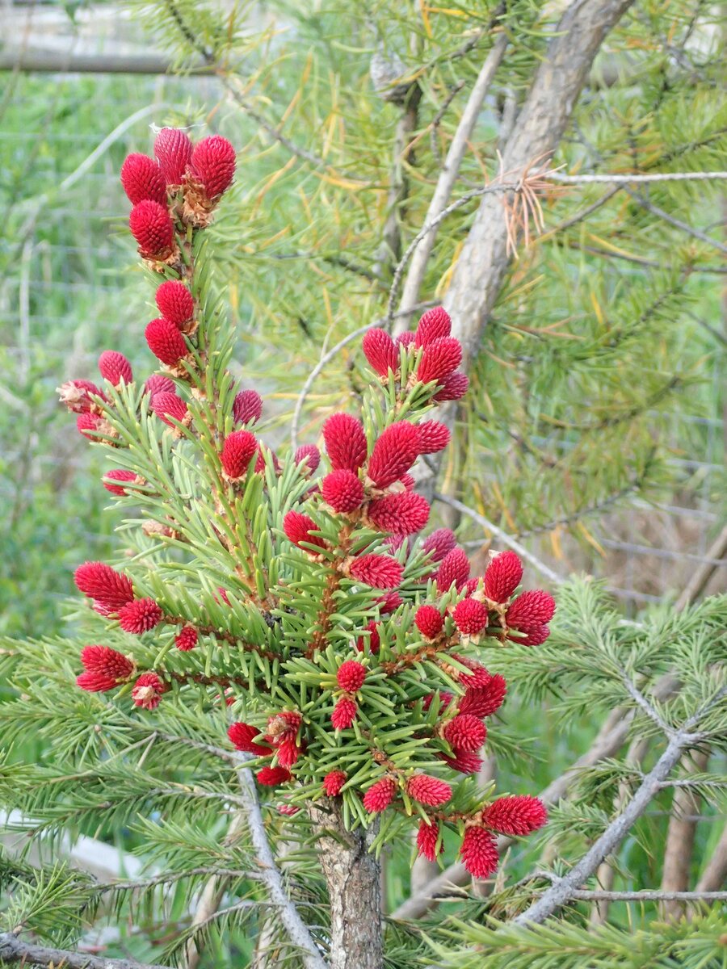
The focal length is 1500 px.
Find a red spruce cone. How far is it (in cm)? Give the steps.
Location: (393, 454)
Edge pixels: (375, 484), (411, 423)
Span in pixels = √((411 - 375)² + (484 - 423)²) = 71 px
Physical span ≈ 2.4 cm
Depth = focal length × physical span / span in pixels = 1500 × 2.4 / 71 = 50.7 cm
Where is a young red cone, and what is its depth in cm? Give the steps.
Location: (514, 815)
Edge pixels: (481, 818), (547, 812)
Span in pixels = √((547 - 481)² + (818 - 812)²) = 66 px
Physical span ≈ 2.4 cm
Depth = focal length × physical span / span in pixels = 1500 × 2.4 / 66 = 54.5 cm
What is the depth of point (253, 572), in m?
0.584
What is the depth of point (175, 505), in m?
0.605
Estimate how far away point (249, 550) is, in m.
0.579
